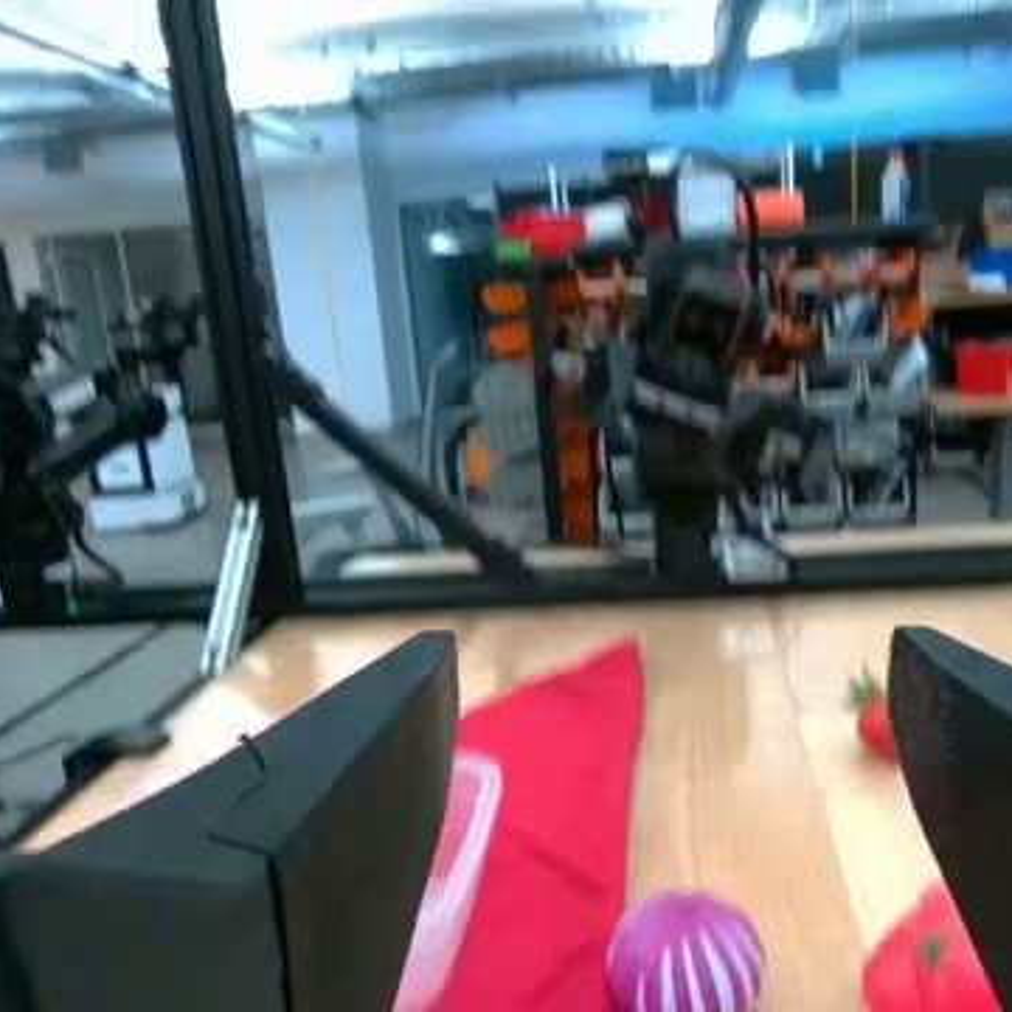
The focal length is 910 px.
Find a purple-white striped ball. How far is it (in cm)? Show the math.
Pixel: (687, 957)
Edge pixels: (611, 951), (763, 951)
Size in the image = 763 - 611 = 152 px
Real size: about 5.3 cm
Distance from the camera = focal length * real size / size in the image = 910 * 5.3 / 152 = 31.7 cm
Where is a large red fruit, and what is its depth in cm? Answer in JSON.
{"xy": [926, 965], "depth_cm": 29.4}
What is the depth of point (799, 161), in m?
3.74
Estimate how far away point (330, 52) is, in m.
4.36
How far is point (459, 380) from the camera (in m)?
3.54
